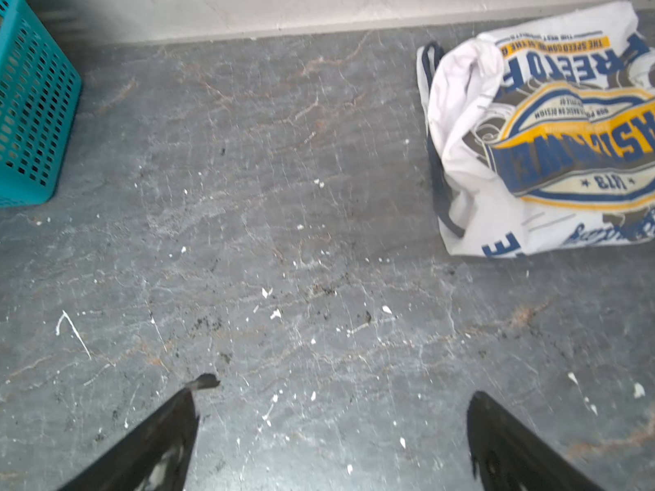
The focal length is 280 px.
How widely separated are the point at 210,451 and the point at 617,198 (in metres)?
0.410

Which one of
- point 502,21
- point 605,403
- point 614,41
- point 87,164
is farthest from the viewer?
point 87,164

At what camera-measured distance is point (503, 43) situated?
0.868 feet

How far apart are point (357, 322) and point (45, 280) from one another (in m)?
0.372

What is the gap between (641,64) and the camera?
0.252 m

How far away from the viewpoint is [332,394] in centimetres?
25.3

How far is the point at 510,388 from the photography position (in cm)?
23.2

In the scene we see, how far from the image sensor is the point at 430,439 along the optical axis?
0.232 metres

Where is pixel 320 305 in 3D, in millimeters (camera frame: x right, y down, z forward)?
(-8, 56, 276)

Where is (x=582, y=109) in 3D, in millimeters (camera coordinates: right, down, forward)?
(243, -122, 256)

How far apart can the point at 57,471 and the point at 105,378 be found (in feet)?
0.281

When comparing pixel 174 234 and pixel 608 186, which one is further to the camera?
pixel 174 234

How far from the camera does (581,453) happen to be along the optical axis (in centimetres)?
21.3

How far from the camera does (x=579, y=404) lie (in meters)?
0.221

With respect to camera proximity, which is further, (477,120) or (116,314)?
(116,314)

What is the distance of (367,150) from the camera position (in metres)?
0.314

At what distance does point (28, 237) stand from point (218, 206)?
0.837 feet
